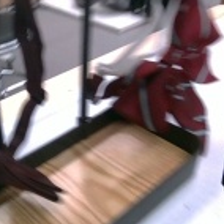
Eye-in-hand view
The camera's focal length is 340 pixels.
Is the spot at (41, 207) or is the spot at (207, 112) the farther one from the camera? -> Of the pair the spot at (41, 207) and the spot at (207, 112), the one farther out is the spot at (207, 112).
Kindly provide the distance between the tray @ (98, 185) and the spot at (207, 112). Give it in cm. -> Straight-line distance, the tray @ (98, 185) to the spot at (207, 112): 17.6 cm.
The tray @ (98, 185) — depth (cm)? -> The tray @ (98, 185) has a depth from the camera of 28.6 cm.
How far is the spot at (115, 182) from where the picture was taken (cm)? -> The distance between the lens and the spot at (115, 182) is 29.1 cm.
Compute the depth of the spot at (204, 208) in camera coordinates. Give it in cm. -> The spot at (204, 208) sits 28.7 cm from the camera.
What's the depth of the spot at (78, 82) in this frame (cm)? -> The z-distance from the camera to the spot at (78, 82) is 47.6 cm.
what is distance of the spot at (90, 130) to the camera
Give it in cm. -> From where the picture was taken, the spot at (90, 130) is about 33.3 cm away.
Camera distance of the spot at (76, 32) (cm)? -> The depth of the spot at (76, 32) is 242.0 cm.
